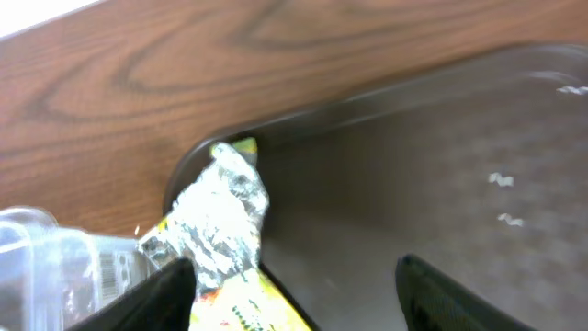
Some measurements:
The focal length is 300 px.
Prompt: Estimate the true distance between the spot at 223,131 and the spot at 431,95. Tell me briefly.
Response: ~14.9 centimeters

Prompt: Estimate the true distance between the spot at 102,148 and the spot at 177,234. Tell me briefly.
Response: ~12.4 centimeters

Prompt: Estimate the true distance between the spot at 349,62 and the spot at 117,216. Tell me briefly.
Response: ~21.0 centimeters

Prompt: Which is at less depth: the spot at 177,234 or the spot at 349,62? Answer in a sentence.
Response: It looks like the spot at 177,234 is nearer.

